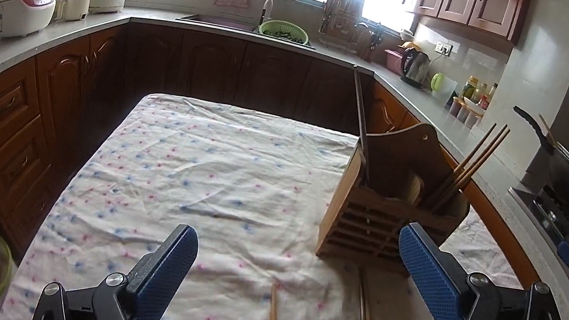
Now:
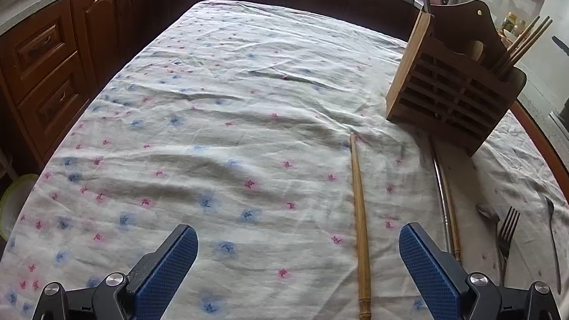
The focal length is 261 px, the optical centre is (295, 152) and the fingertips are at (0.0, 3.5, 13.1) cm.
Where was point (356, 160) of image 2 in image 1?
[275, 312]
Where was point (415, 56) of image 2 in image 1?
[343, 202]
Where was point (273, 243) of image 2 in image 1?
out of view
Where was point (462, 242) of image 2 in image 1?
out of view
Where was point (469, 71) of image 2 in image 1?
[402, 214]
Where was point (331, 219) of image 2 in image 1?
out of view
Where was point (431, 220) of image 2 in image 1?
out of view
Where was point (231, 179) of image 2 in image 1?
out of view
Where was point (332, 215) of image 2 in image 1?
out of view
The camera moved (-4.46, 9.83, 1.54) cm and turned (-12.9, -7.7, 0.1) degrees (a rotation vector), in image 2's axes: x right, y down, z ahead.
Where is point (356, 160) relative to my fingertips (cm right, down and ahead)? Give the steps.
Same point in image 1: (275, 312)
Lens distortion: too large to triangulate
Estimated depth ≈ 23.8 cm
Right of the camera = (x - centre x) * depth / focal length = (356 - 295) * 23.8 / 261 = 5.6 cm
Down from the camera = (y - centre y) * depth / focal length = (160 - 152) * 23.8 / 261 = 0.7 cm
Offset = (right, down, depth) - fingertips = (5.6, 0.7, 23.8) - (0.0, 3.5, 13.1) = (5.6, -2.8, 10.7) cm
Would closing now pinch that exact spot? no
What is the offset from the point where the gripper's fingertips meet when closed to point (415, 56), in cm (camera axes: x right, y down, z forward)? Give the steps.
Same point in image 1: (343, 202)
Lens distortion: too large to triangulate
Estimated depth ≈ 24.5 cm
Right of the camera ≈ 12.9 cm
Down from the camera ≈ -10.4 cm
Offset = (right, down, depth) - fingertips = (12.9, -10.4, 24.5) - (0.0, 3.5, 13.1) = (12.9, -13.9, 11.4) cm
Would closing now pinch that exact spot? no
